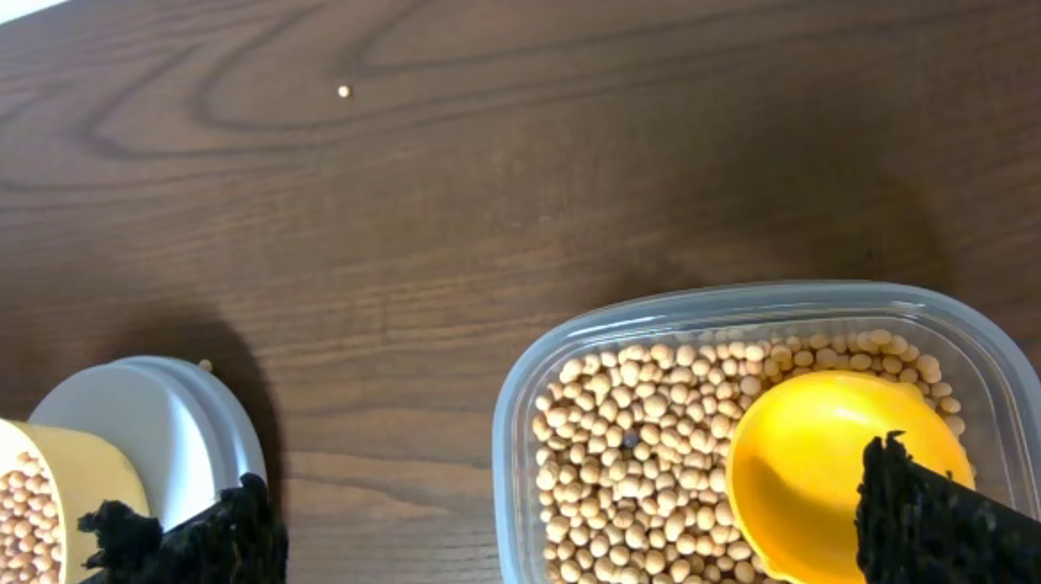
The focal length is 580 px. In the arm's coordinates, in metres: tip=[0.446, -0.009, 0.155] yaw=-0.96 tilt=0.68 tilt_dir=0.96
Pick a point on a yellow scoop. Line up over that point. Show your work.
Yellow scoop: pixel (813, 421)
Where the gripper would land: (637, 482)
Gap right in the image ≈ 0.057 m
Gap up in the image ≈ 0.020 m
Image right, in the arm's axes = (cos(yaw), sin(yaw)) = (cos(-0.96), sin(-0.96)) = (0.574, -0.819)
Image up, in the arm's axes = (-sin(yaw), cos(yaw)) = (0.819, 0.574)
Move = gap right × image right + gap up × image up = 0.057 × (0.574, -0.819) + 0.020 × (0.819, 0.574) = (0.049, -0.035) m
Target = tip + move = (0.446, -0.009) + (0.049, -0.035) = (0.495, -0.044) m
Distance to move = √(0.049² + (-0.035)²) = 0.060 m
Lined up before moving (within 0.02 m)? 0.060 ≥ 0.02, so no
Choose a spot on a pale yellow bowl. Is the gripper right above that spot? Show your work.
Pale yellow bowl: pixel (91, 470)
Where the gripper would land: (637, 482)
Gap right in the image ≈ -0.231 m
Gap up in the image ≈ -0.002 m
Image right, in the arm's axes = (cos(yaw), sin(yaw)) = (cos(-0.96), sin(-0.96)) = (0.574, -0.819)
Image up, in the arm's axes = (-sin(yaw), cos(yaw)) = (0.819, 0.574)
Move = gap right × image right + gap up × image up = -0.231 × (0.574, -0.819) + (-0.002) × (0.819, 0.574) = (-0.134, 0.188) m
Target = tip + move = (0.446, -0.009) + (-0.134, 0.188) = (0.312, 0.179) m
Distance to move = √((-0.134)² + 0.188²) = 0.231 m
Lined up (within 0.02 m)? 0.231 ≥ 0.02, so no
